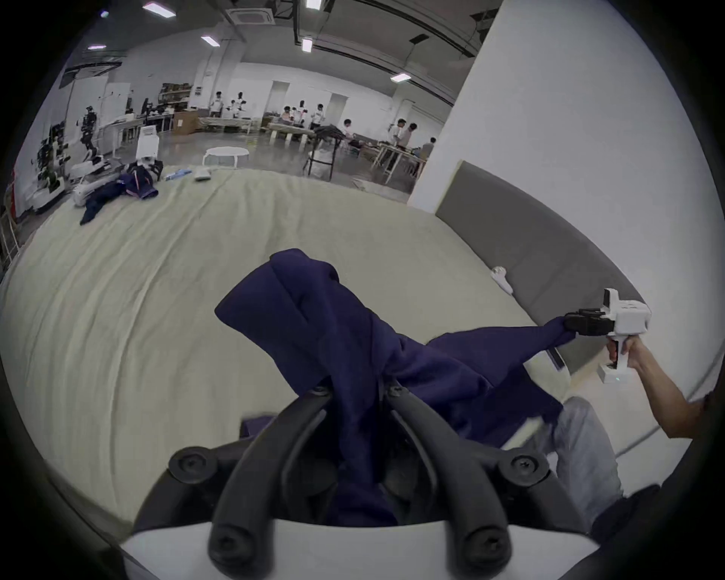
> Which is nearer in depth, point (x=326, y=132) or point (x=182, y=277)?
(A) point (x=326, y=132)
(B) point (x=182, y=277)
B
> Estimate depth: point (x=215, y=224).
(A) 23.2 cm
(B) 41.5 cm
B
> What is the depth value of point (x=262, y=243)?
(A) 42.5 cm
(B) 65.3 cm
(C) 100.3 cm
A
